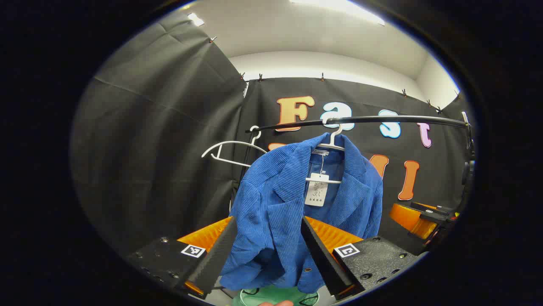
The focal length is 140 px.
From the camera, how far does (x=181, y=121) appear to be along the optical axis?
0.571 m

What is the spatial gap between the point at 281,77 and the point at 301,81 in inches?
7.80

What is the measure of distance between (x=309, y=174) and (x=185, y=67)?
0.824m

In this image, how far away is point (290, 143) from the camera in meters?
0.872

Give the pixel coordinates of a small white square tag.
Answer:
(192, 250)

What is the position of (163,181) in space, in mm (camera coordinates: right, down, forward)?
(-514, 142, 488)

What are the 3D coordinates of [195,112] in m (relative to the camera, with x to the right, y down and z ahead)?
(-0.433, -0.276, 0.655)

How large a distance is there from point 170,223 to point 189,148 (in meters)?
0.498

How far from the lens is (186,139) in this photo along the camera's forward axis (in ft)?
2.043

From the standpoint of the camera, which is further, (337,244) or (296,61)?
(296,61)

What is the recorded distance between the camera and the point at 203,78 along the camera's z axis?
0.640 m

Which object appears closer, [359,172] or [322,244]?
[322,244]

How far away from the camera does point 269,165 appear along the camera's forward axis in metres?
0.309

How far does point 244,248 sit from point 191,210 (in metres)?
0.630

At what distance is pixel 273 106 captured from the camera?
3.240 ft

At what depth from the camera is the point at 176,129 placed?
55.1 centimetres

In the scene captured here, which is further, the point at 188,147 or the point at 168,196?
the point at 188,147

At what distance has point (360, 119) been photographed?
11.00 inches
